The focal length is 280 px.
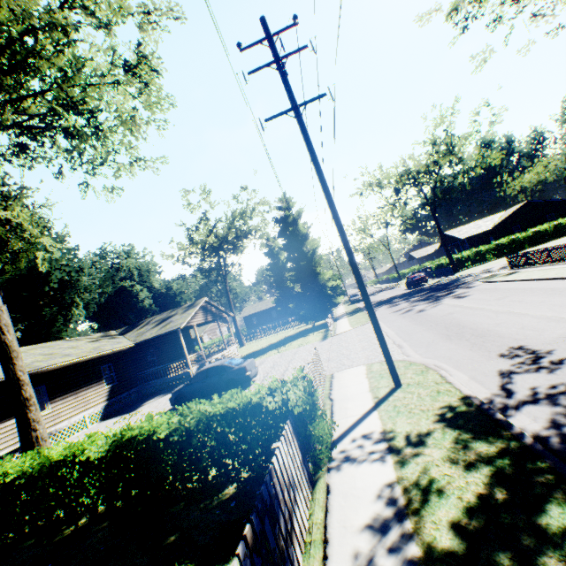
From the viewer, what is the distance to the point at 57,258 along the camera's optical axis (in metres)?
27.2

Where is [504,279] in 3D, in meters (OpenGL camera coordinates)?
(15.30, 0.21, -19.55)

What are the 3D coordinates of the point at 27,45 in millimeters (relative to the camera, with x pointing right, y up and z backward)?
(-7311, 6804, -8109)

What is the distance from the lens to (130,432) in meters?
5.92

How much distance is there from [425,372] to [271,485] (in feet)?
20.8

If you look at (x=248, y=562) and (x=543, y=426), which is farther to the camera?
(x=543, y=426)

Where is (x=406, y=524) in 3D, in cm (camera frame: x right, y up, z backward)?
(157, -308, -360)

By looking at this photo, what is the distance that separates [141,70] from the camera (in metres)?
12.3

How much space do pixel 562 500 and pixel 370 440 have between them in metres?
2.98

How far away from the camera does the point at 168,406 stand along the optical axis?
16.6 meters

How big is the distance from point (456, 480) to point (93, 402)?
2206cm

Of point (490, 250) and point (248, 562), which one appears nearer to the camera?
point (248, 562)

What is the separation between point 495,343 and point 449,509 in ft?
23.0

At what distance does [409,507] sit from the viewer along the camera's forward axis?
3.85 meters

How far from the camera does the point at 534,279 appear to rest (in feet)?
53.7

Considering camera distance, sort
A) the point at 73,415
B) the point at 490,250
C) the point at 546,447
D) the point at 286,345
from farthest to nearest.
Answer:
1. the point at 490,250
2. the point at 286,345
3. the point at 73,415
4. the point at 546,447

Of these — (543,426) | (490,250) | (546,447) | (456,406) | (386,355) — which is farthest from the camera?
(490,250)

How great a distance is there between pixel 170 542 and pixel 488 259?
4847 cm

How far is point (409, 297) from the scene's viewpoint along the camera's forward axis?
2941 centimetres

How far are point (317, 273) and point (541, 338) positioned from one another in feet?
81.6

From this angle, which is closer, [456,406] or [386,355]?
[456,406]

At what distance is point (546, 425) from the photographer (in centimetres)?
464

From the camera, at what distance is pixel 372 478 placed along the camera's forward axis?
4637mm
